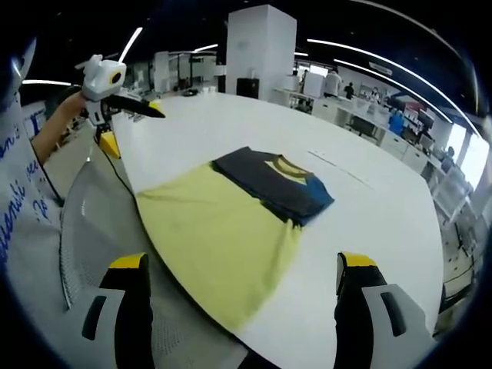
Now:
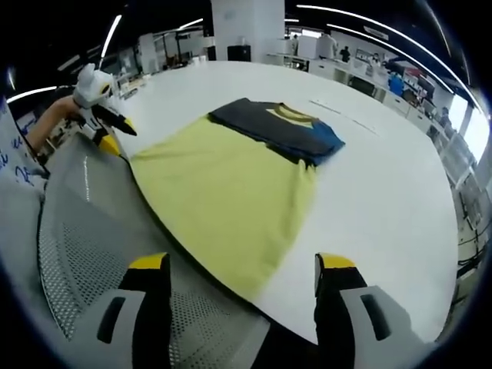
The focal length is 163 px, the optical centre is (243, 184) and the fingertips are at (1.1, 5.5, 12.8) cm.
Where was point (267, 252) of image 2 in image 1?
[250, 298]
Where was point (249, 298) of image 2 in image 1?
[231, 330]
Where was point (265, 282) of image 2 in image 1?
[247, 320]
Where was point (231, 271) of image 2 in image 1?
[219, 310]
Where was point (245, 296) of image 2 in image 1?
[228, 328]
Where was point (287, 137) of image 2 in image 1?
[280, 194]
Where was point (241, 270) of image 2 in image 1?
[228, 310]
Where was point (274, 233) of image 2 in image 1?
[257, 284]
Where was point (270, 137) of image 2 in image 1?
[265, 194]
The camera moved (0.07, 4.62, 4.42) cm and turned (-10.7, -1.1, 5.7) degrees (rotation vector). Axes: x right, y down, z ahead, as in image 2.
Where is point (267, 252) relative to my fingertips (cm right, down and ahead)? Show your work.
Same point in image 1: (250, 298)
Lens distortion: too large to triangulate
Estimated depth ≈ 18.3 cm
Right of the camera ≈ 3.0 cm
Down from the camera ≈ 8.2 cm
From the fingertips = (right, down, depth) − fingertips = (3.0, 8.2, 18.3) − (1.1, 5.5, 12.8) = (1.9, 2.7, 5.5) cm
Between the fingers? no
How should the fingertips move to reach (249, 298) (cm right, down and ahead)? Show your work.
Same point in image 1: (231, 330)
Lens distortion: too large to triangulate
Estimated depth ≈ 14.8 cm
Right of the camera ≈ 0.7 cm
Down from the camera ≈ 12.6 cm
From the fingertips = (right, down, depth) − fingertips = (0.7, 12.6, 14.8) − (1.1, 5.5, 12.8) = (-0.4, 7.1, 2.0) cm
Between the fingers? no
